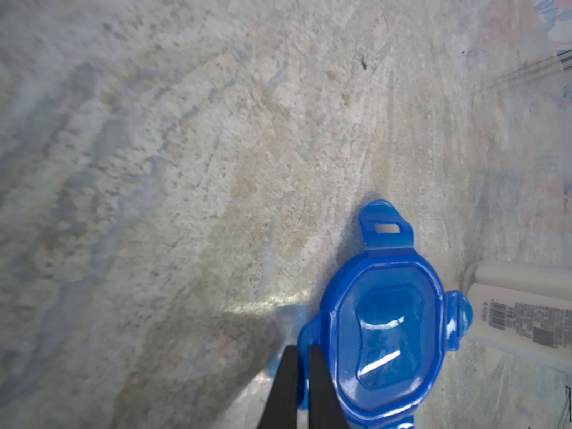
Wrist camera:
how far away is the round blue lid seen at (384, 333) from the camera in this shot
Somewhere near 0.111m.
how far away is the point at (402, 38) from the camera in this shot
Somewhere near 0.151m.
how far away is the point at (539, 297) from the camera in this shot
Somewhere near 0.163m.
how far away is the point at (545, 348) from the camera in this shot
Somewhere near 0.153m.
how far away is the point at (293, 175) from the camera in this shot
Somewhere near 0.105m.
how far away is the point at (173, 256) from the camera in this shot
Somewhere near 0.081m.
